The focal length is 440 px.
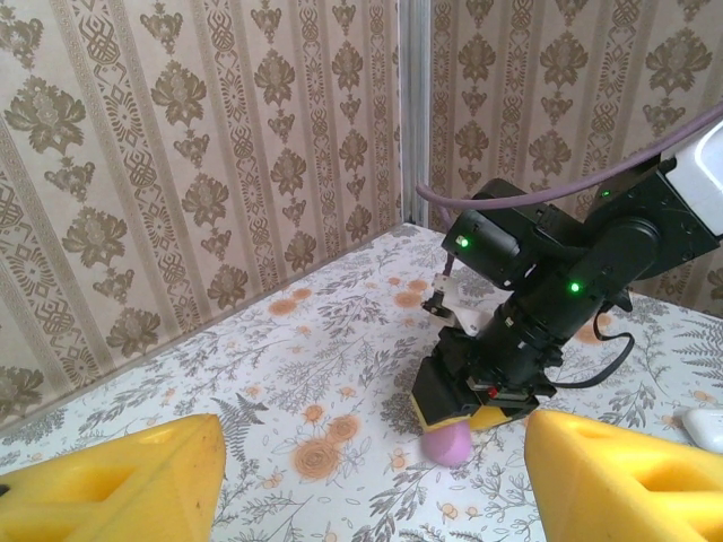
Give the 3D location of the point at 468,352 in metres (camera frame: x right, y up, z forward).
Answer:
(0.084, -0.067, 0.361)

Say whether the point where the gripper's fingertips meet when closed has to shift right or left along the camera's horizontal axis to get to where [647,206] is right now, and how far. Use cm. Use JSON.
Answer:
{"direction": "right", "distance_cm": 17.0}

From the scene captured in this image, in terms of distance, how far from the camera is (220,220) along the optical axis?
24.41 inches

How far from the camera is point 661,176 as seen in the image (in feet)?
0.83

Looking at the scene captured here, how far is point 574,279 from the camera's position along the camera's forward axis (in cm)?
30.3

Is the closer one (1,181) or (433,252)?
(1,181)

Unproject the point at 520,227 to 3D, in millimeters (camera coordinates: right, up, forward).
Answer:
(113, 32, 322)

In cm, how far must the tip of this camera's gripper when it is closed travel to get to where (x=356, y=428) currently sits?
37.2

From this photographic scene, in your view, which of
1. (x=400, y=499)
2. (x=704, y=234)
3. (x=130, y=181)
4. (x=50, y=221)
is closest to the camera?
(x=704, y=234)

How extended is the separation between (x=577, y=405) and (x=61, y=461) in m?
0.48

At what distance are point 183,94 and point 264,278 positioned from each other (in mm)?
294

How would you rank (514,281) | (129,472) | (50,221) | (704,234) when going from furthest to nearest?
1. (50,221)
2. (514,281)
3. (704,234)
4. (129,472)

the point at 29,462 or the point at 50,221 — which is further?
the point at 50,221

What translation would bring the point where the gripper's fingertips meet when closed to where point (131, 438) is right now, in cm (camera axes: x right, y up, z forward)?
(-4.4, 0.4, -1.4)

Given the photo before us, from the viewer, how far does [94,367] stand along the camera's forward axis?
1.804ft

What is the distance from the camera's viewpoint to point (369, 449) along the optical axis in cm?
42.2

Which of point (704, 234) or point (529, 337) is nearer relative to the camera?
point (704, 234)

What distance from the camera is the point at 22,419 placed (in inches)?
19.23

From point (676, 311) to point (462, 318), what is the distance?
0.37 meters

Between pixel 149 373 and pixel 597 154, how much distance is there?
2.241ft

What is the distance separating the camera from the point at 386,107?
0.79 meters

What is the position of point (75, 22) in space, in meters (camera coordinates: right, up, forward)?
(-0.289, 0.248, 0.433)

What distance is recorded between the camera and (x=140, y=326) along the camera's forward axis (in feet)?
1.90

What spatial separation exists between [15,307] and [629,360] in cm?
68.7

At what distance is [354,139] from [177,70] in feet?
1.04

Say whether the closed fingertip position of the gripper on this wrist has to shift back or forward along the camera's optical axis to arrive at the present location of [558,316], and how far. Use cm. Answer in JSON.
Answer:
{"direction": "forward", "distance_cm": 23.0}

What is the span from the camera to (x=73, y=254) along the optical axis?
0.49 m
